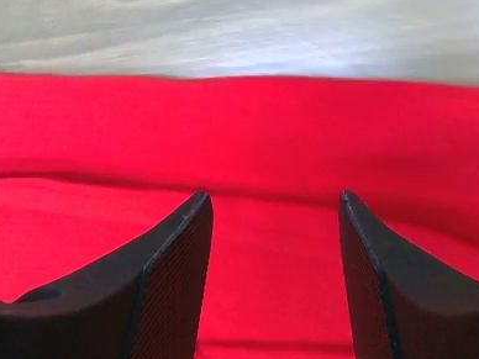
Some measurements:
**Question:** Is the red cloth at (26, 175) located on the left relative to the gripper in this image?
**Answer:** yes

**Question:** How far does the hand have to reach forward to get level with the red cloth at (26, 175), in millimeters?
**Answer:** 83 mm

